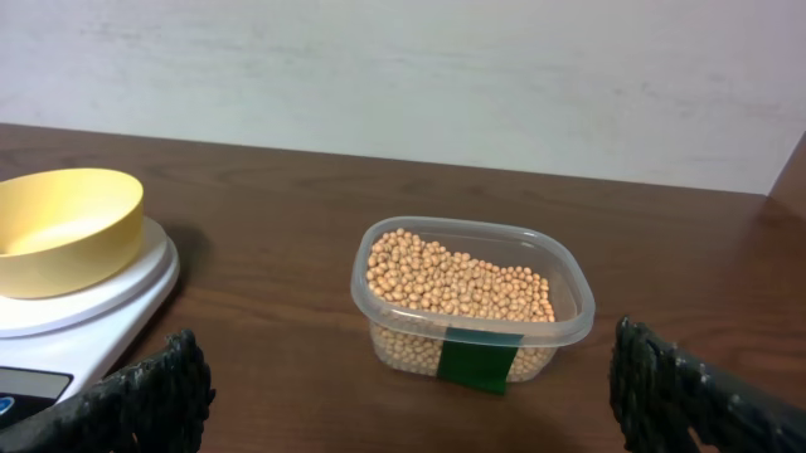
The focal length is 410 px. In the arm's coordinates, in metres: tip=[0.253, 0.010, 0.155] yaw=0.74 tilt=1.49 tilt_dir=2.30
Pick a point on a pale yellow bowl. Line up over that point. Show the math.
Pale yellow bowl: at (71, 209)
Spot straight below the gripper: below the picture
Gap right in the picture: about -0.259 m
Gap up in the picture: about 0.223 m
Picture right, in the arm's axes = (cos(yaw), sin(yaw)) = (cos(0.74), sin(0.74)) = (0.738, 0.674)
Picture up, in the arm's axes = (-sin(yaw), cos(yaw)) = (-0.674, 0.738)
Move = gap right * picture right + gap up * picture up = -0.259 * (0.738, 0.674) + 0.223 * (-0.674, 0.738) = (-0.341, -0.010) m
New position = tip + move = (0.253, 0.010) + (-0.341, -0.010) = (-0.088, 0.000) m
Distance to move = sqrt((-0.341)^2 + (-0.010)^2) = 0.341 m
Lined up to begin with (within 0.02 m)? 0.341 >= 0.02, so no
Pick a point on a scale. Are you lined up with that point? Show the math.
Scale: at (68, 332)
Spot straight below the gripper: below the picture
Gap right in the picture: about -0.211 m
Gap up in the picture: about 0.131 m
Picture right, in the arm's axes = (cos(yaw), sin(yaw)) = (cos(0.74), sin(0.74)) = (0.738, 0.674)
Picture up, in the arm's axes = (-sin(yaw), cos(yaw)) = (-0.674, 0.738)
Move = gap right * picture right + gap up * picture up = -0.211 * (0.738, 0.674) + 0.131 * (-0.674, 0.738) = (-0.244, -0.046) m
New position = tip + move = (0.253, 0.010) + (-0.244, -0.046) = (0.009, -0.036) m
Distance to move = sqrt((-0.244)^2 + (-0.046)^2) = 0.248 m
Lined up (within 0.02 m)? 0.248 >= 0.02, so no
